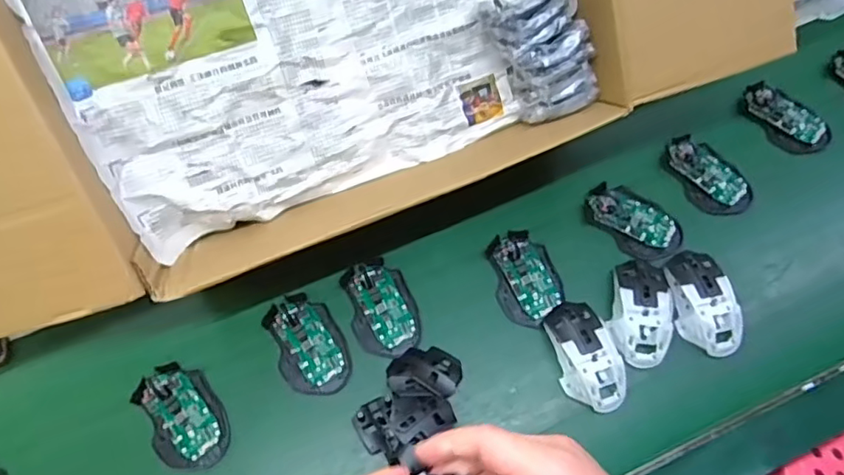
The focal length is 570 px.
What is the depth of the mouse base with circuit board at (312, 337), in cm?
62.0
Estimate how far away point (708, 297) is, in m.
0.608
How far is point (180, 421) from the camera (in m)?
0.582
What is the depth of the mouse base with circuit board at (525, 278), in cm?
64.7
